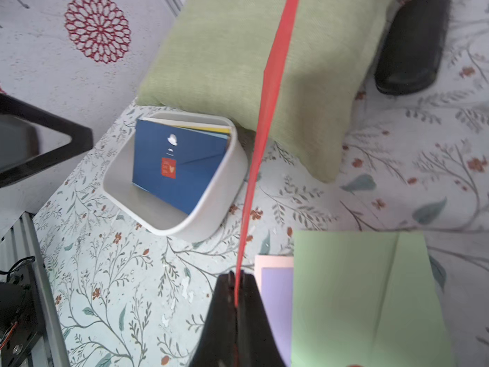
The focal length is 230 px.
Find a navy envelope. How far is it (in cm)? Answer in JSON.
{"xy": [174, 170], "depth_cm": 34.7}
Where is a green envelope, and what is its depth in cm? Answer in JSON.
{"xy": [367, 319], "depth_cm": 19.1}
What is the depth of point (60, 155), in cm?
16.1
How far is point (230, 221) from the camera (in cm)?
30.5
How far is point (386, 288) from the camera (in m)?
0.195
